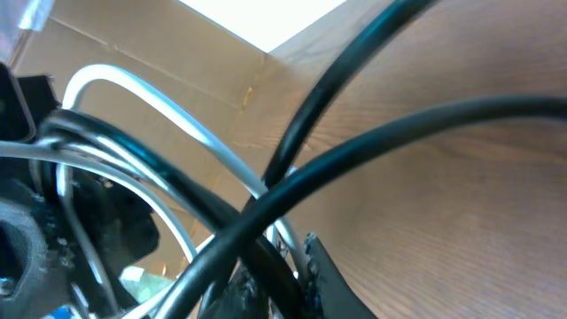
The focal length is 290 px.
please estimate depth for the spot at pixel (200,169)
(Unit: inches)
37.2 in
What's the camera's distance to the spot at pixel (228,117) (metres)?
0.974 m
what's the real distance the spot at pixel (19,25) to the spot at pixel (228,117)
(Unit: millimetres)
584 mm
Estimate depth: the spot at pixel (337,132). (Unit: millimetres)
457 mm
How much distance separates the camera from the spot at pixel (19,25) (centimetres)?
73.3 cm
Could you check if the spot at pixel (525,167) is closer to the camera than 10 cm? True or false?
False
